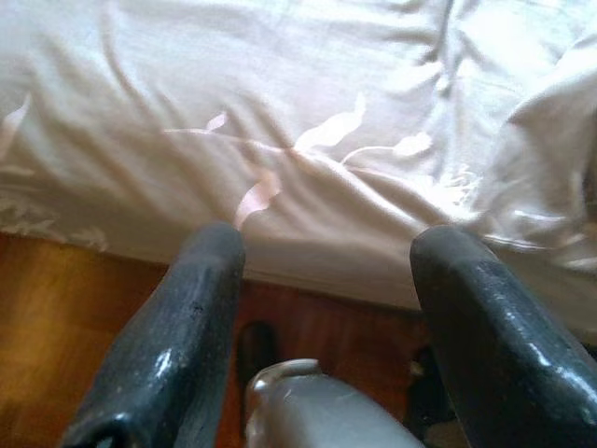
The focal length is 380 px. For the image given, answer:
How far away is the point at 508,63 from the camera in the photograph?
1.013 feet

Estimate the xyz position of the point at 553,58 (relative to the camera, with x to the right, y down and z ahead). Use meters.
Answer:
(0.209, -0.140, 0.313)

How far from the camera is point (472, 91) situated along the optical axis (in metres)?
0.302

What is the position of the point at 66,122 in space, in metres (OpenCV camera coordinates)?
(-0.168, -0.073, 0.265)

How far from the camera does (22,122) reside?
0.864 ft

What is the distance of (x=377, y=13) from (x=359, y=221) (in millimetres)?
167

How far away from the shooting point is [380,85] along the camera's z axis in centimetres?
29.1

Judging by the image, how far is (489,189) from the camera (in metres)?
0.282

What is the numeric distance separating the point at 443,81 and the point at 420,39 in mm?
39

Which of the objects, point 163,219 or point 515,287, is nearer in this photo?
point 515,287

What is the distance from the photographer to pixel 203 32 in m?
0.278

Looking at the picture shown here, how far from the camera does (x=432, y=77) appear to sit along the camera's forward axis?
299 mm

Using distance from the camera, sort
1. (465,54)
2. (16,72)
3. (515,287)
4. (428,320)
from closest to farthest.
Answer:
1. (515,287)
2. (428,320)
3. (16,72)
4. (465,54)

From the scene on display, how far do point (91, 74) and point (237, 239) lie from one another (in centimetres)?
24.2

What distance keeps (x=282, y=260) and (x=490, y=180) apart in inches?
6.87

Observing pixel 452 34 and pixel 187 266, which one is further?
pixel 452 34

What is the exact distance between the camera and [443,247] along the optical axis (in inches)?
3.45
